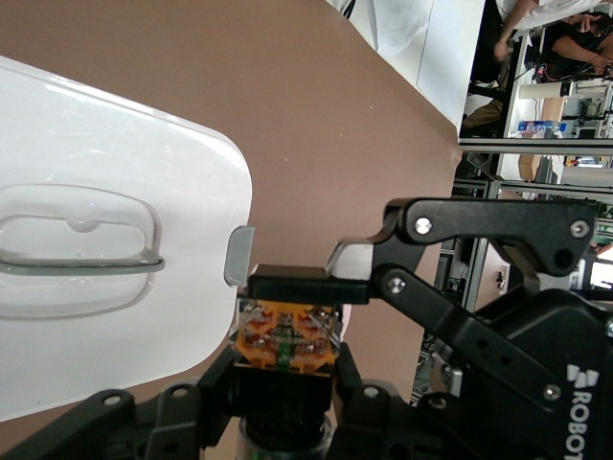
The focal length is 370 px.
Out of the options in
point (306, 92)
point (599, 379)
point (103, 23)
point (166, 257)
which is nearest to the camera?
point (599, 379)

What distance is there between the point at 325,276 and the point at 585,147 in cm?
116.1

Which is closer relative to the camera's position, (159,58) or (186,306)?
(186,306)

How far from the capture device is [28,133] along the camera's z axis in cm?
23.6

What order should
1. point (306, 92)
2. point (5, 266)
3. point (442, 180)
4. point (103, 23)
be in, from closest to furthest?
point (5, 266), point (103, 23), point (306, 92), point (442, 180)

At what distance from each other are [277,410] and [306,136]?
58.0cm

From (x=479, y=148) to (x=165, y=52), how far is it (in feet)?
3.526

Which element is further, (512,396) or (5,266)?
(5,266)

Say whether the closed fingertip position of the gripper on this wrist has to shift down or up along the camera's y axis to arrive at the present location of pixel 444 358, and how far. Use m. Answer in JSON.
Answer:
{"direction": "up", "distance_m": 0.020}

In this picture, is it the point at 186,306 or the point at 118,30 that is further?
the point at 118,30

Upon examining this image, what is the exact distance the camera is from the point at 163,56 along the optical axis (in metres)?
0.440

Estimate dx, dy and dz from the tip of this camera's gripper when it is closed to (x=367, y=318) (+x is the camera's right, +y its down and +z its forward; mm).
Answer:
(160, 157, 799)

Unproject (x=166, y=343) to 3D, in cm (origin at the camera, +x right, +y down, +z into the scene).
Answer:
(-13.3, 10.2, 34.3)

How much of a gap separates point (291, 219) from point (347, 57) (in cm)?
33.3

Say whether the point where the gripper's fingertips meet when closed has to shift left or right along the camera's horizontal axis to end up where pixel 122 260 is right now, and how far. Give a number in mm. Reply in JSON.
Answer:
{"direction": "left", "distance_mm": 139}

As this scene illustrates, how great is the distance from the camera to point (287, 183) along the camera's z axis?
64.1 cm

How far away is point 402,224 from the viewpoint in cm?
12.8

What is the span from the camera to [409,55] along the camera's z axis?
2.970ft

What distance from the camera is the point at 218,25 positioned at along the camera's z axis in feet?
1.605

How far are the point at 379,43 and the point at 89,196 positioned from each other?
71.3 centimetres

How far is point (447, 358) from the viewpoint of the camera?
12.5cm

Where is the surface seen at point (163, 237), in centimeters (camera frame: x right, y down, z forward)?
(-12.7, 0.3, 32.2)

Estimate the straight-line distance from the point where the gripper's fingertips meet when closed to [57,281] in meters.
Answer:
0.199

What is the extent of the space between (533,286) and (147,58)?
0.456m

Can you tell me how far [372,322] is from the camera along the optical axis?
0.993 meters

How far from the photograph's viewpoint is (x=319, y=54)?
0.647 meters

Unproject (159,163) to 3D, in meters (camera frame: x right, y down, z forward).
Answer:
(-0.125, -0.059, 0.307)
